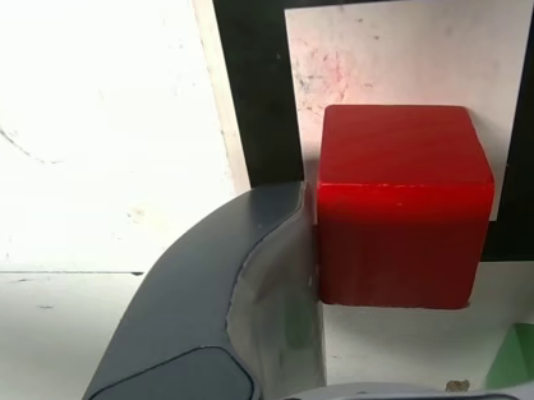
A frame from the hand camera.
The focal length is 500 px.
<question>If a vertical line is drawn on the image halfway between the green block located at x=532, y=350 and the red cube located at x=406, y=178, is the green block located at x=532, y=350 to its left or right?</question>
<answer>right</answer>
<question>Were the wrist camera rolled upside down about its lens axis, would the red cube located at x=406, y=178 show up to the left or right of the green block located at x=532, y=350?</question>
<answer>right</answer>
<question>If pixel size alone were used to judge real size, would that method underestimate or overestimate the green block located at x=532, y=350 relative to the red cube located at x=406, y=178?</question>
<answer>underestimate</answer>
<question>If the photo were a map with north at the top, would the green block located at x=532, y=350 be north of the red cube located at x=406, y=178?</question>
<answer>no</answer>
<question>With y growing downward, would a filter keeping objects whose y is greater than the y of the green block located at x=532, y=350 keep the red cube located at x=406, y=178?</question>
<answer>no</answer>
